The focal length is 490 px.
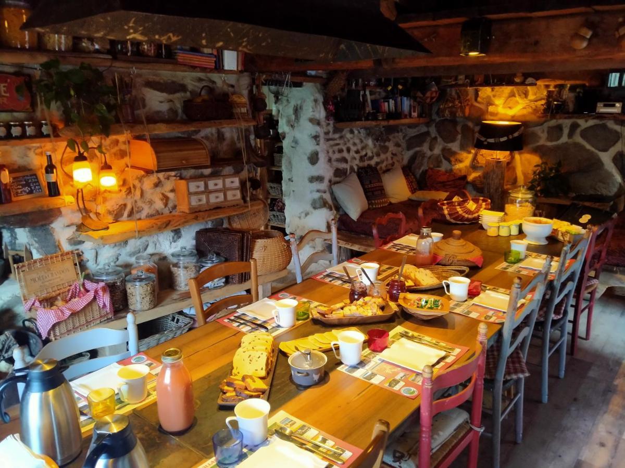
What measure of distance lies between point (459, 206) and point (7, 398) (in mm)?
3132

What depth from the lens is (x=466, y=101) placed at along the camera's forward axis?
5477mm

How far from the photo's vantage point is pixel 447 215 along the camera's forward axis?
3725 millimetres

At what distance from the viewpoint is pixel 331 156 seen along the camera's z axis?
4.94 meters

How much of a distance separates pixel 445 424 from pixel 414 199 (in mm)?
3791

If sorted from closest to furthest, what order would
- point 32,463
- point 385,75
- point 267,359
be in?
point 32,463 < point 267,359 < point 385,75

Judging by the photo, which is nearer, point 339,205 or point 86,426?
point 86,426

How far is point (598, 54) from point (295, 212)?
122 inches

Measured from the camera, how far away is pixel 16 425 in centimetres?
204

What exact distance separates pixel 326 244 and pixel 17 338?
2902 mm

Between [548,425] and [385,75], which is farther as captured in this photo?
[385,75]

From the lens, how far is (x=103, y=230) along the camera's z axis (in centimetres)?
299

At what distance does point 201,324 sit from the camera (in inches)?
89.8

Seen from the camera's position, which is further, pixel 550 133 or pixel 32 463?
pixel 550 133

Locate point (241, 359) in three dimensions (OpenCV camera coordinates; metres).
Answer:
(-0.25, 0.44, 1.73)

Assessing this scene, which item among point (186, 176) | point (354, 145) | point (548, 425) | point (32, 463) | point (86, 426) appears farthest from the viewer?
point (354, 145)

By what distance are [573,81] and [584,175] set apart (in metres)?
0.96

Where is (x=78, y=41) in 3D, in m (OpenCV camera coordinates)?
(-1.30, -1.07, 2.71)

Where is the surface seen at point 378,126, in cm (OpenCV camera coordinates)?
(74, -120, 541)

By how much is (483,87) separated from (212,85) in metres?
3.07

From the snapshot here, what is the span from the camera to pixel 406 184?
555 centimetres

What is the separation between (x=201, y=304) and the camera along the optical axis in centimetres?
232

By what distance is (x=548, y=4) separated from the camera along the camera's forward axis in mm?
2711
